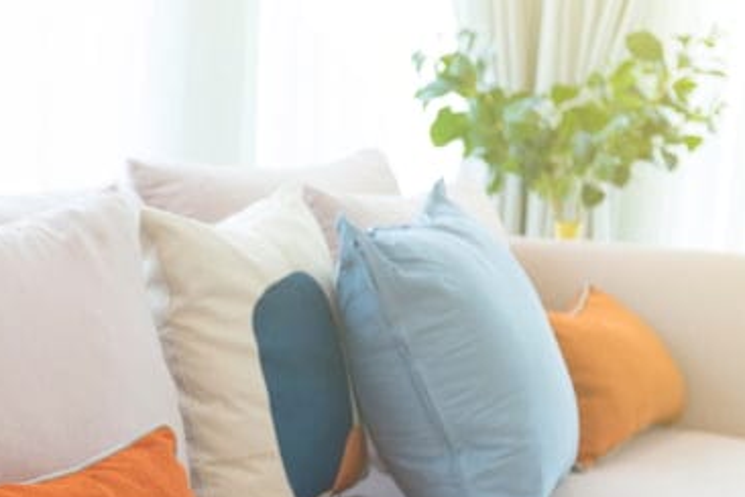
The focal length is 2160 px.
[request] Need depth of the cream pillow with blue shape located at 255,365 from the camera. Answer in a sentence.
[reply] From the look of it, the cream pillow with blue shape located at 255,365 is 9.1 feet from the camera.
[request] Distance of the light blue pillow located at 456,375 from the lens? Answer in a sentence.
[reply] The light blue pillow located at 456,375 is at a depth of 9.3 feet.
